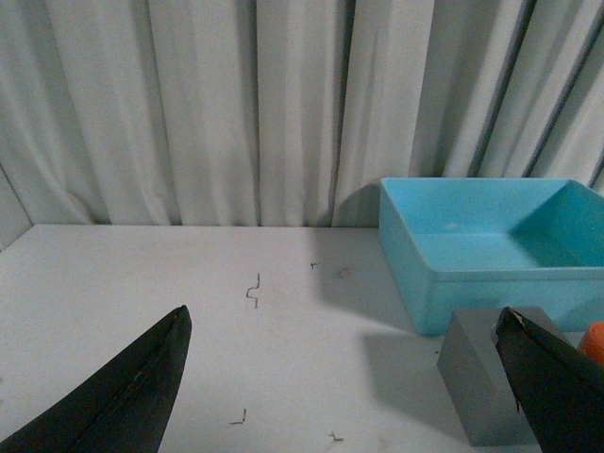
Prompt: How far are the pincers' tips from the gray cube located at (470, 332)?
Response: Approx. 281 millimeters.

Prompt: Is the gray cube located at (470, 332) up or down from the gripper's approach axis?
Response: Down.

